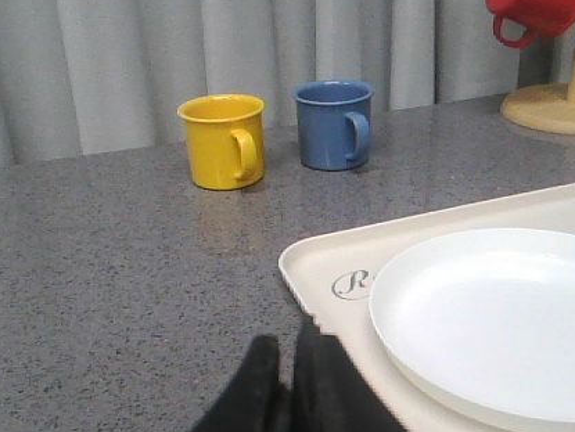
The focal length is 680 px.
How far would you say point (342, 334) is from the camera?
0.399m

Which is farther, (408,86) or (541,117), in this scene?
(408,86)

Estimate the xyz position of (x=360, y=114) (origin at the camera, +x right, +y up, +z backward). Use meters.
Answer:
(0.066, 0.091, -0.607)

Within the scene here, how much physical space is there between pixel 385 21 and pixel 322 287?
0.417 m

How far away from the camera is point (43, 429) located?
1.133 ft

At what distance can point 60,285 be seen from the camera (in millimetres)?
474

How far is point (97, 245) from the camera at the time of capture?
1.722 feet

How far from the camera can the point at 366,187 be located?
23.45 inches

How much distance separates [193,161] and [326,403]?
0.533m

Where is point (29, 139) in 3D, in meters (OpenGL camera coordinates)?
(-0.262, 0.078, -0.702)

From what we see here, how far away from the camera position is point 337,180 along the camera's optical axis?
24.21 inches

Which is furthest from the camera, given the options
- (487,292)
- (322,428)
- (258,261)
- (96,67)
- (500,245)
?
(96,67)

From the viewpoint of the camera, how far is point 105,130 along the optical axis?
2.311ft

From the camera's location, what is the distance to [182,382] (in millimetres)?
371

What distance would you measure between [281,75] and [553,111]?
29.0 cm

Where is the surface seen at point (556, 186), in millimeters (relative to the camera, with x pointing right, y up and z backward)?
(228, 25, -576)

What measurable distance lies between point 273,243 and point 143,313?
120 mm

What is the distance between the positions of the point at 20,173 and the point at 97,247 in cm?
20.4

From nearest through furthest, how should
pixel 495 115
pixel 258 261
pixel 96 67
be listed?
pixel 258 261
pixel 96 67
pixel 495 115

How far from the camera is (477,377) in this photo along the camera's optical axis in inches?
14.00

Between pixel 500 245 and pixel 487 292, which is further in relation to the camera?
pixel 500 245

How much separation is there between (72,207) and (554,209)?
1.314ft

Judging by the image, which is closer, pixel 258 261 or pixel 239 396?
pixel 239 396
